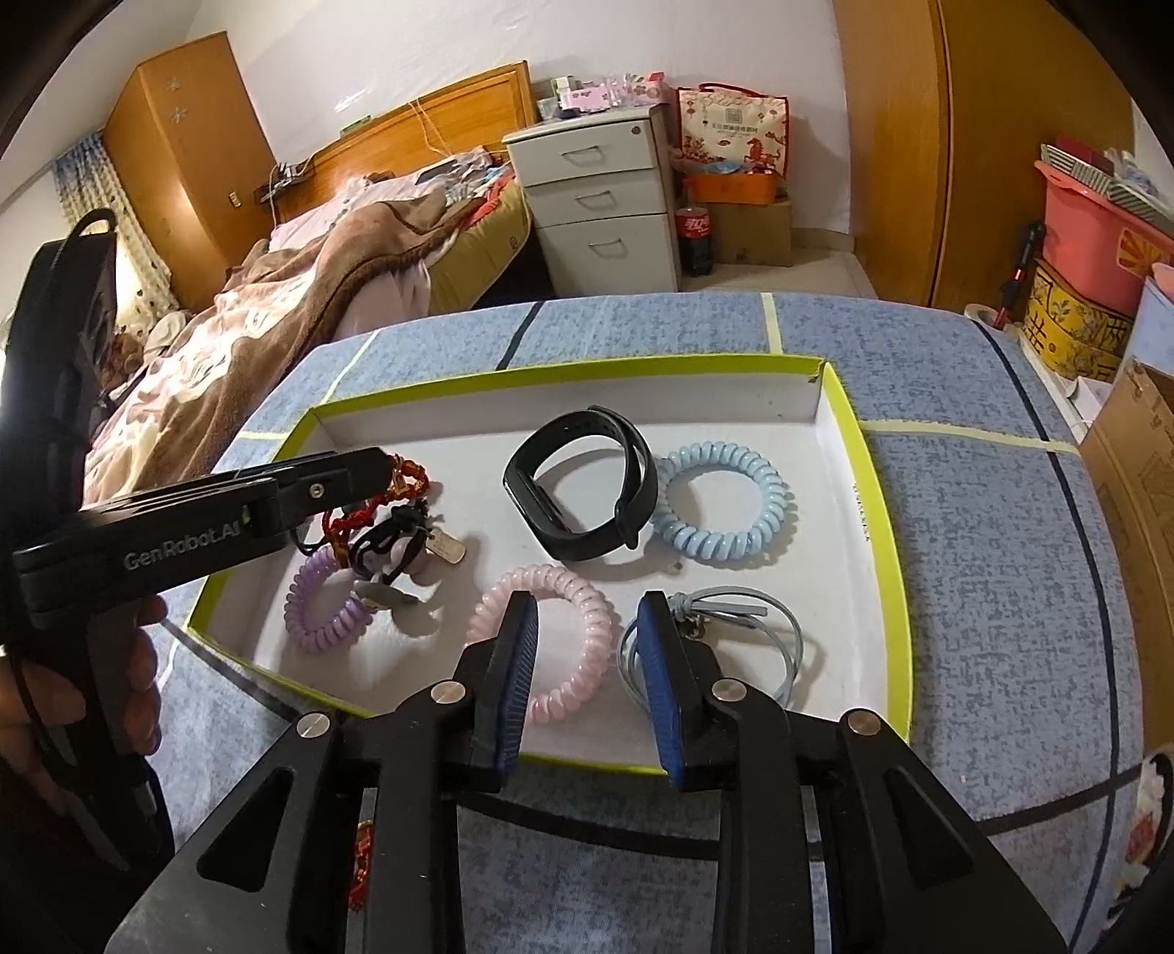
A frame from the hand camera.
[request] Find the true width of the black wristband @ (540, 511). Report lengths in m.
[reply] 0.050m.
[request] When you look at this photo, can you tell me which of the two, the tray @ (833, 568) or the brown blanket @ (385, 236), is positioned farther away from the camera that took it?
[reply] The brown blanket.
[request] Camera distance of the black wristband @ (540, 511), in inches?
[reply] 6.3in.
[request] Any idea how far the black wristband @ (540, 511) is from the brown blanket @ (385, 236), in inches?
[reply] 36.3in.
